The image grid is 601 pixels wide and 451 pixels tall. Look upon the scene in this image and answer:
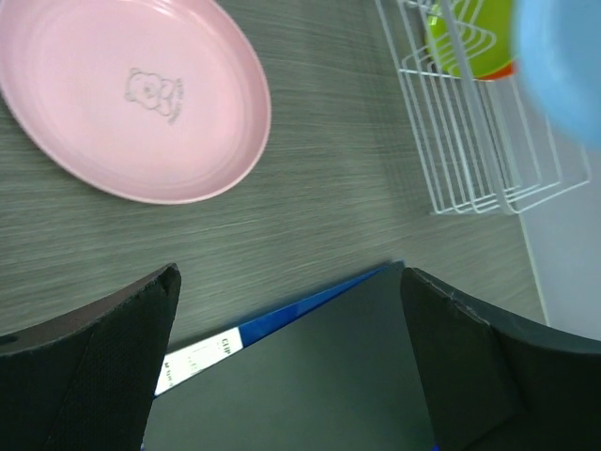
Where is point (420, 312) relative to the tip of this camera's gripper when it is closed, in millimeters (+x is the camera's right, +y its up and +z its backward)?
(45, -11, 22)

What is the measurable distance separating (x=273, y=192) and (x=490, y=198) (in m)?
0.426

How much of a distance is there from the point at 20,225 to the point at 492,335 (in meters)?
0.273

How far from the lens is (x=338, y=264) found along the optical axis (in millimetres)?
389

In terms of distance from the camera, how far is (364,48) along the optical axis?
480 mm

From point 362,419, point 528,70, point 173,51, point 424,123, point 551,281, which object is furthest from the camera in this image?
point 551,281

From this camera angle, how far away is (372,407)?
0.369 meters

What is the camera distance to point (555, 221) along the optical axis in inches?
27.73

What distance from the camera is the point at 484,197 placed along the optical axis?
0.583 m

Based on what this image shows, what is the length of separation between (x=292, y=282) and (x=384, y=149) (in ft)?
0.726

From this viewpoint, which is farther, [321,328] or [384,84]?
[384,84]

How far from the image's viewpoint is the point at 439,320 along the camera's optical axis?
111 mm

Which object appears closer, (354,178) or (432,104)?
(354,178)

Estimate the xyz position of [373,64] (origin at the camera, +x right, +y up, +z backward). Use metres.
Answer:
(0.095, 0.215, -0.484)

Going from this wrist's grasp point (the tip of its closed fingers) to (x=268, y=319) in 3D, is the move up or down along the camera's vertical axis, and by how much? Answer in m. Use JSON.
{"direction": "down", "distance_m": 0.060}

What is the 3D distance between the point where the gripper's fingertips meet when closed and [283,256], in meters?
0.201

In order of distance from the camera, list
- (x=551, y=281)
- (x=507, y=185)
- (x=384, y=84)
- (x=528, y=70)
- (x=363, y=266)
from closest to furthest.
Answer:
1. (x=528, y=70)
2. (x=363, y=266)
3. (x=384, y=84)
4. (x=507, y=185)
5. (x=551, y=281)

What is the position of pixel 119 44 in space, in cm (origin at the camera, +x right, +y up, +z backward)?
(-14.4, 14.5, -28.9)

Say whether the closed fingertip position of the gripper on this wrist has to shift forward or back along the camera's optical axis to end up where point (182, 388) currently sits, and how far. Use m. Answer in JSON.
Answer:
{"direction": "forward", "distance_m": 0.115}

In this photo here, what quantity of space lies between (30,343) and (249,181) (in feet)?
0.910

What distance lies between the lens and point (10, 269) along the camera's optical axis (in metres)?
0.228

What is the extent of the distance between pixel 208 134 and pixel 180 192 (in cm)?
6.3

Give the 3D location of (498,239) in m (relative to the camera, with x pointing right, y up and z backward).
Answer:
(0.323, -0.019, -0.602)

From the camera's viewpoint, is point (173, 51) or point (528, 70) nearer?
point (528, 70)

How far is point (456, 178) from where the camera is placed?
55.4 cm

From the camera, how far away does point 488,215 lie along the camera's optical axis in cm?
59.7

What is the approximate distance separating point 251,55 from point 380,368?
0.335 metres
